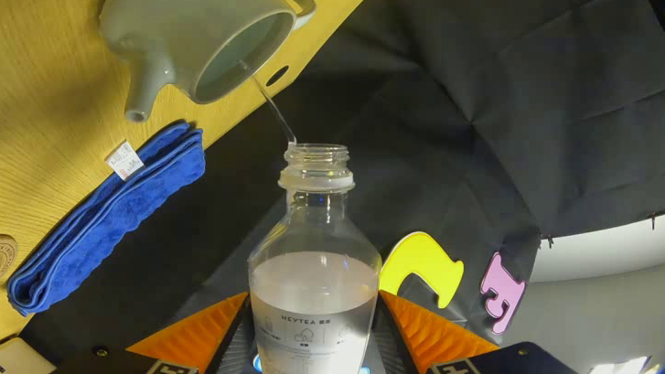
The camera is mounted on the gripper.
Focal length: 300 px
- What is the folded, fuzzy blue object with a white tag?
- It is a folded blue cloth towel.
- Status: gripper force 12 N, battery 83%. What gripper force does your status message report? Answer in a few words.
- 12 N
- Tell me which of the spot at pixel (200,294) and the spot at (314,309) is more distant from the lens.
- The spot at pixel (200,294).
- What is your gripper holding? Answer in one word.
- Bottle
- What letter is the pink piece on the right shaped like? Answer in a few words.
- A capital letter I
